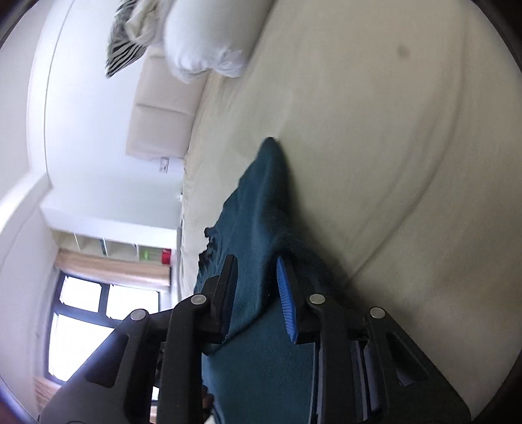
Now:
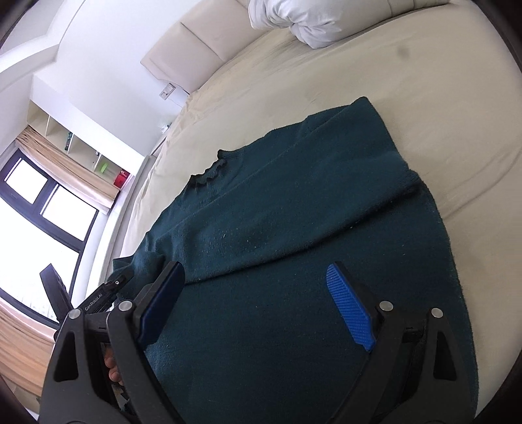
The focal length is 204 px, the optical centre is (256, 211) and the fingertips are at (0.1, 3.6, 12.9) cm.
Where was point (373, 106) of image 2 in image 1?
[276, 147]
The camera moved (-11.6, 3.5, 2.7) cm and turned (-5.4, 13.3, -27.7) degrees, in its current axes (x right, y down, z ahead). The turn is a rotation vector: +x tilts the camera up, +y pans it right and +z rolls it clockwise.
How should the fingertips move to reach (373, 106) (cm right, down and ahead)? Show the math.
Same point in image 1: (276, 147)
Lens distortion: too large to triangulate
Depth ≈ 16.7 cm
Right of the camera ≈ 12.3 cm
Down from the camera ≈ -11.0 cm
Offset = (right, down, depth) − fingertips = (12.3, -11.0, 16.7) − (0.1, 3.6, 12.9) = (12.2, -14.6, 3.8) cm
Would closing now pinch that exact spot? no
